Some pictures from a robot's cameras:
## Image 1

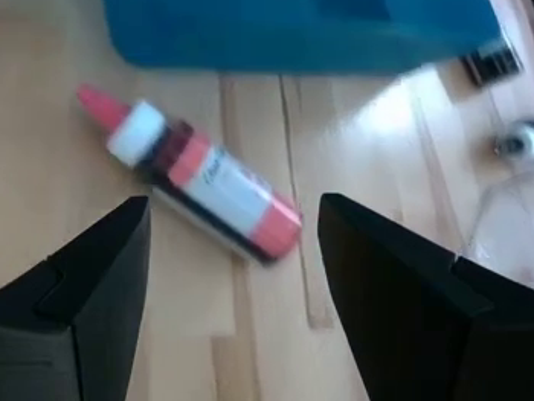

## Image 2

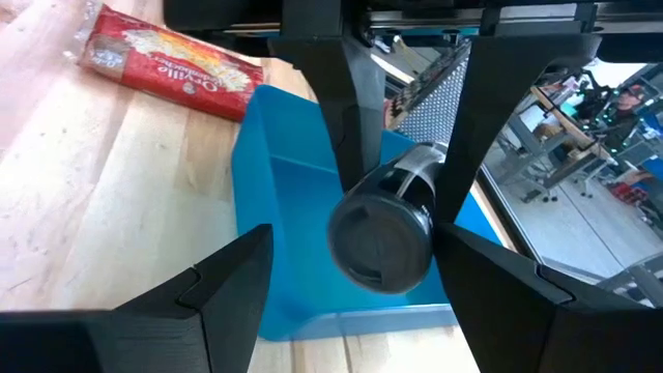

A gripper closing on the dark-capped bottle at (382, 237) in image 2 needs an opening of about 30 millimetres.
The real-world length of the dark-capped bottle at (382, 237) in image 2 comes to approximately 44 millimetres.
